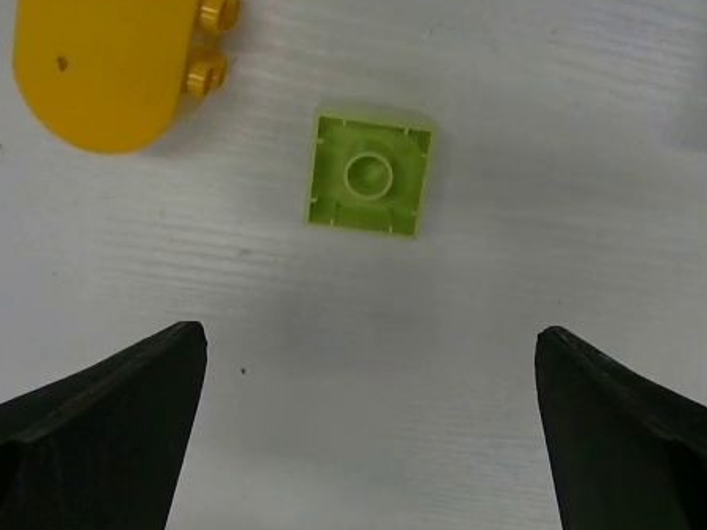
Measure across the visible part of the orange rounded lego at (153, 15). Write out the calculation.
Actual size ~ 5.0 cm
Opposite edges: (16, 15), (239, 15)
Size in the image = 239 - 16 = 223 px
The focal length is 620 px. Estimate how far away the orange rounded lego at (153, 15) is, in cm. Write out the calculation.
Distance = focal length * actual size / size in the image = 620 * 5.0 / 223 = 13.9 cm
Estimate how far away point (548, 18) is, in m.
0.170
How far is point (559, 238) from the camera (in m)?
0.196
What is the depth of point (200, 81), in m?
0.148
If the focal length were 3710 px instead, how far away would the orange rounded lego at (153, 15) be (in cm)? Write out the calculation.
Distance = focal length * actual size / size in the image = 3710 * 5.0 / 223 = 83.2 cm
